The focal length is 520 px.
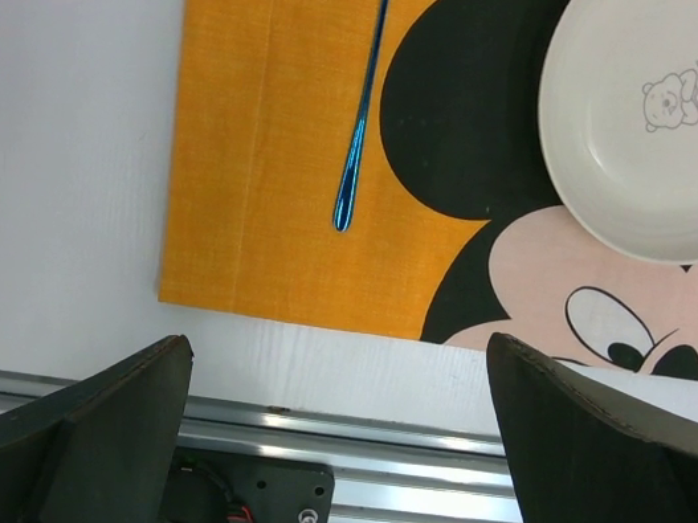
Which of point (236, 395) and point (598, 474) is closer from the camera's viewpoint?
point (598, 474)

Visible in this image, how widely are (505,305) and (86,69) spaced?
294mm

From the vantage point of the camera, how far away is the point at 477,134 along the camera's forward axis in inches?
12.69

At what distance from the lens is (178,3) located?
0.958 ft

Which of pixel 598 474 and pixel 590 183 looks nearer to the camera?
pixel 598 474

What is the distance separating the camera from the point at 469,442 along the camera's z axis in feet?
1.202

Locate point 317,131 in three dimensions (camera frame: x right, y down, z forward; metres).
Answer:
(-0.019, -0.077, 0.311)

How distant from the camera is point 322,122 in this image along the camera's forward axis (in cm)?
31.1

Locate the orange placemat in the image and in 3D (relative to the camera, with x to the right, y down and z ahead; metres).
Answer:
(261,162), at (-0.053, -0.059, 0.311)

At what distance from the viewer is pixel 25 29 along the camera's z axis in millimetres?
287

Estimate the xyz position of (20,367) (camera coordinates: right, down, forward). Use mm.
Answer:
(-211, 68, 321)

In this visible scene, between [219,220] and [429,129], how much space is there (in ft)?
0.458

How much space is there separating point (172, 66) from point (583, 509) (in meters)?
0.296

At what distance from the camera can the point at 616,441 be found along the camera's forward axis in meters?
0.080

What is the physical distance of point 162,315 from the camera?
32.5 cm

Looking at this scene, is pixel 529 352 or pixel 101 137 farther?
pixel 101 137

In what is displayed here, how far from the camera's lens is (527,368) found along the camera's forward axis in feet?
0.386

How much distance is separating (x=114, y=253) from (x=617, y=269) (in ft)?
1.071
